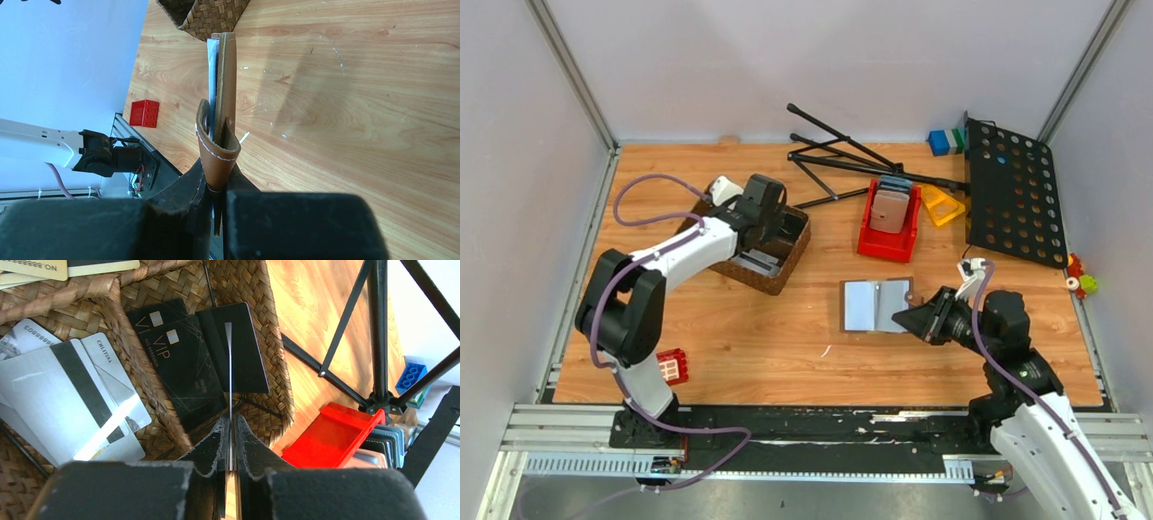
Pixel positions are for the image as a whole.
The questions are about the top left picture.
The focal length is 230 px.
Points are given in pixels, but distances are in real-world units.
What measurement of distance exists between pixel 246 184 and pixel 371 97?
0.18 metres

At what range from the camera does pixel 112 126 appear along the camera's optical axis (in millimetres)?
813

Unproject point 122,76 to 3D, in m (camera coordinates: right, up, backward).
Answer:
(-0.352, 0.177, -0.778)

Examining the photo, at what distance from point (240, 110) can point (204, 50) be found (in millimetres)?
164

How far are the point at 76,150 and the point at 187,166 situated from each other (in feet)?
0.73

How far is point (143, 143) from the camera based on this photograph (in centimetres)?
59.8

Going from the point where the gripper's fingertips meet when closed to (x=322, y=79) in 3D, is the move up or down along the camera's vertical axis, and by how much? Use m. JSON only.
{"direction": "up", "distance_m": 0.072}

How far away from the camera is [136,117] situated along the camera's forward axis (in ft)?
1.90

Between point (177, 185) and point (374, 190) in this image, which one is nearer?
point (177, 185)

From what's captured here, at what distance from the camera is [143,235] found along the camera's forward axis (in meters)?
0.03

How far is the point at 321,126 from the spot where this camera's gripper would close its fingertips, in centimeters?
14.5

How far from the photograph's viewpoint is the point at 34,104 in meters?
0.67

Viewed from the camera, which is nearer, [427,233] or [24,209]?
[24,209]

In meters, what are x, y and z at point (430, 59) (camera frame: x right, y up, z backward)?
(0.162, 0.056, -0.185)

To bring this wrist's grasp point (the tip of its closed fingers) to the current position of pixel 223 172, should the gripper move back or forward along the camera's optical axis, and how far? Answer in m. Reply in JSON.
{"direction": "back", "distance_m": 0.061}

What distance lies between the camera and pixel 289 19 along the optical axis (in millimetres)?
296

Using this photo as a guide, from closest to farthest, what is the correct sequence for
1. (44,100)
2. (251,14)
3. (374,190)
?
(374,190), (251,14), (44,100)

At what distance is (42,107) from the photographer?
2.231 ft

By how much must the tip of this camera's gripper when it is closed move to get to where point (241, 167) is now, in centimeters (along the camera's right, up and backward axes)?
(2.5, -3.7, -17.7)

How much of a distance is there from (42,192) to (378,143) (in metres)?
0.91

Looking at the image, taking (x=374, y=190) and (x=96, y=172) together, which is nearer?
(x=374, y=190)

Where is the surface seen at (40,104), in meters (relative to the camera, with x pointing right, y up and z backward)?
(-0.549, 0.070, -0.674)

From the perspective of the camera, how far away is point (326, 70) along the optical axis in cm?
24.9

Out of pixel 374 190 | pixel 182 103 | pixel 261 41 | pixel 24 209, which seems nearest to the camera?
pixel 24 209

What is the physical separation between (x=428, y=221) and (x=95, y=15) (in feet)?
2.77

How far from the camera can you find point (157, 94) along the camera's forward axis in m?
0.57

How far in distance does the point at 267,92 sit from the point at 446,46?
176 mm
